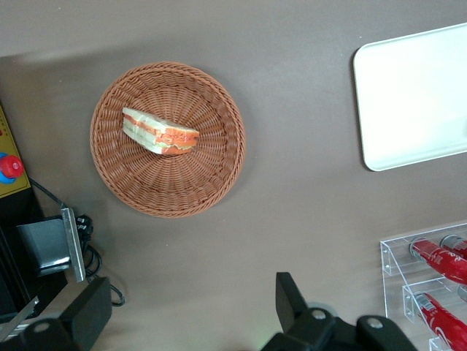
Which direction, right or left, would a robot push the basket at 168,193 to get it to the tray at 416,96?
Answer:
Right.
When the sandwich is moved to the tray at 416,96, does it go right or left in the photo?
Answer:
Right.
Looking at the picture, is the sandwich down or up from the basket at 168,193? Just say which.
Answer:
Up.
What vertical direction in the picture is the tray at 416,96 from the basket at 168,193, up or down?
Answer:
Up.
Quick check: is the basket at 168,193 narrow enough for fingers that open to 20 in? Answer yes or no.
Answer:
Yes.
